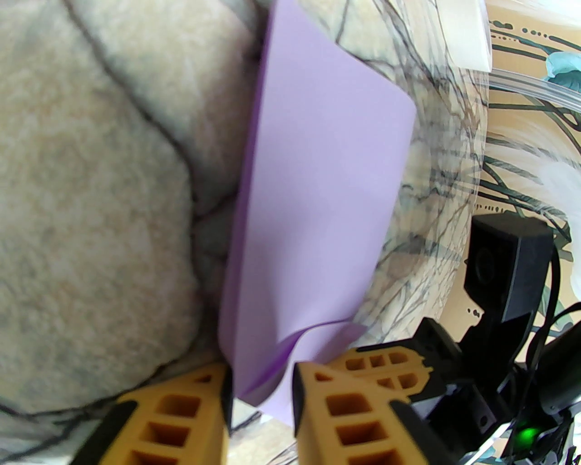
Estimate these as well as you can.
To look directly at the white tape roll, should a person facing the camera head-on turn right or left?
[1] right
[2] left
2
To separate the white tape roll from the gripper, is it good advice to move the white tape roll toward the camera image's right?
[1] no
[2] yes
2
